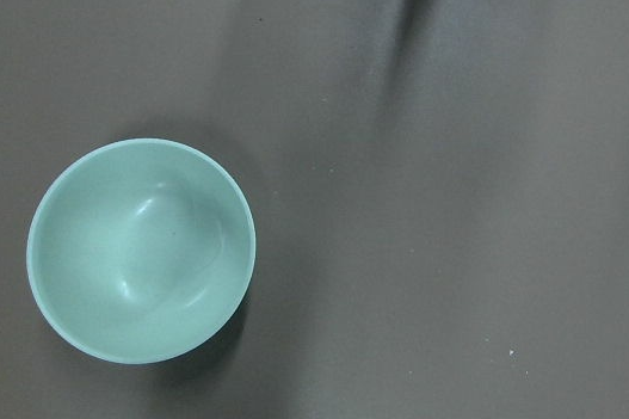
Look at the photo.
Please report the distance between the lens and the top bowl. ~381 mm
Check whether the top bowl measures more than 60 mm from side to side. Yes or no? yes
